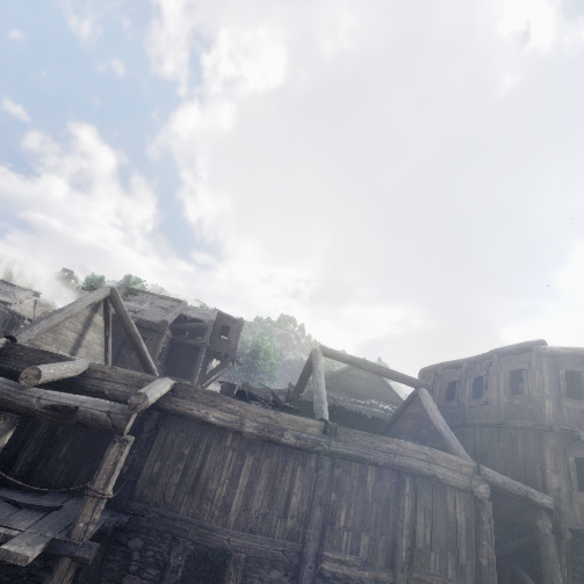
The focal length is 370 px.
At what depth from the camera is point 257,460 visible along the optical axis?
10.4 metres

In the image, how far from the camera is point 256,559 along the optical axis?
9.61m

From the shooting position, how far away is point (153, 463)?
9952 millimetres

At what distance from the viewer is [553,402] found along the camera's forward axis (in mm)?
12731

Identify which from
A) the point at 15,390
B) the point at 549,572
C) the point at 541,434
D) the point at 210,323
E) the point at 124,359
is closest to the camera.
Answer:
the point at 15,390

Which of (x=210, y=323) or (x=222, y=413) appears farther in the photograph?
(x=210, y=323)

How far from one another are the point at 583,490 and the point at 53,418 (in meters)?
16.3

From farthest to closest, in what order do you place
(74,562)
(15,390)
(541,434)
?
(541,434) → (15,390) → (74,562)

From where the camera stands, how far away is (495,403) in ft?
49.1

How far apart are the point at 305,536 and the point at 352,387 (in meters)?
21.0

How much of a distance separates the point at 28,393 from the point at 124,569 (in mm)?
4666

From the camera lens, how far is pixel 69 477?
31.6ft

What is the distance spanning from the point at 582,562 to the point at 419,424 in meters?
6.67

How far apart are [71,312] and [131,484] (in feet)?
21.4

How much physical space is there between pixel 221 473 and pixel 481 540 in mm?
7272

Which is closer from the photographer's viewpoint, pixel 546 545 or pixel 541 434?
pixel 546 545

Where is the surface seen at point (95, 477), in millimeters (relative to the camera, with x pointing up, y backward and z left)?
(-3607, -7794, 3809)

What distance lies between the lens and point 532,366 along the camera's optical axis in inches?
531

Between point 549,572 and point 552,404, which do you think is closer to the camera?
point 549,572

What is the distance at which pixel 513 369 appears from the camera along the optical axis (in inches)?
560

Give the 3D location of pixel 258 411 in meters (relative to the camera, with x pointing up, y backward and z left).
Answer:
(-3.33, -10.79, 0.91)

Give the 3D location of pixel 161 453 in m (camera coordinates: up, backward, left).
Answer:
(-4.09, -10.04, 3.29)

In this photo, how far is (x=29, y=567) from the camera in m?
9.03
